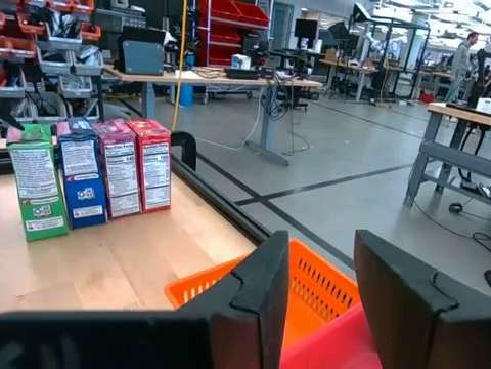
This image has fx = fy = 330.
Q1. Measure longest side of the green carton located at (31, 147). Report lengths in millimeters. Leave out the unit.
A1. 134

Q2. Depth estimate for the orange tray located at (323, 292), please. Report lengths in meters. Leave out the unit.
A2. 0.338

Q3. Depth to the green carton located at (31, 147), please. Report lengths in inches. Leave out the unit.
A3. 13.6

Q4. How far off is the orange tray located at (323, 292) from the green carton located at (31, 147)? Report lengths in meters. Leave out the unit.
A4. 0.344

